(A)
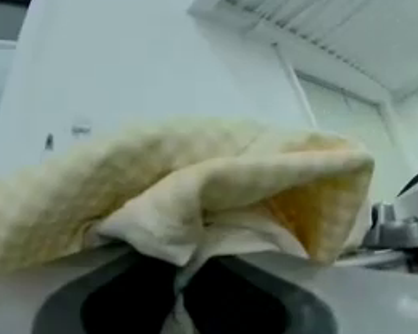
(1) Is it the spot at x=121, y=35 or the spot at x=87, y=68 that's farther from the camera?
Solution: spot at x=121, y=35
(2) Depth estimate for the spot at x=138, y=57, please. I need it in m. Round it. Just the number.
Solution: 1.3
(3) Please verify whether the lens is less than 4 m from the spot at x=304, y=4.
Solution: yes
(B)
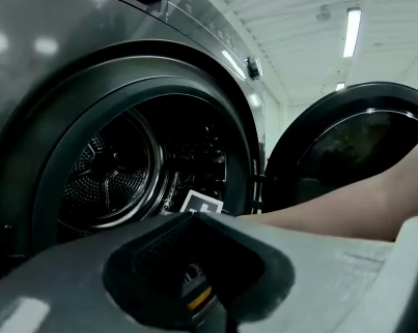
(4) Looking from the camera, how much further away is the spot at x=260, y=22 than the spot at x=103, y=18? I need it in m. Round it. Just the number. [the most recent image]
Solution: 1.7
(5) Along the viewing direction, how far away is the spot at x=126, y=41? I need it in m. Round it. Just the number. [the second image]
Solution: 0.1
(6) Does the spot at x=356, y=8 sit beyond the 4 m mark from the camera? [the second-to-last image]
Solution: no
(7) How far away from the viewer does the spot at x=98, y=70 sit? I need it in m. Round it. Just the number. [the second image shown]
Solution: 0.1
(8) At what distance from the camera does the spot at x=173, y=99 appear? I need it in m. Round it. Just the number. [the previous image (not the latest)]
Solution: 1.3
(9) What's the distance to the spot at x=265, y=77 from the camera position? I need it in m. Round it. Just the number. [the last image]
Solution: 3.3
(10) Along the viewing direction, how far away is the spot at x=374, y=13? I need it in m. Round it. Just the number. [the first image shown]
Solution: 2.4
